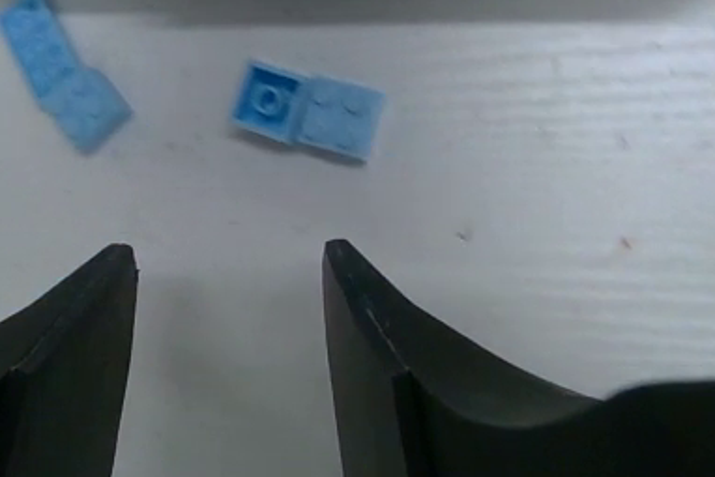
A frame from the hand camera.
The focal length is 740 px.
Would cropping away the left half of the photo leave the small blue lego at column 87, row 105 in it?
No
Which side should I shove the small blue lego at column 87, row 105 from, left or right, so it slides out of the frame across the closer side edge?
Right
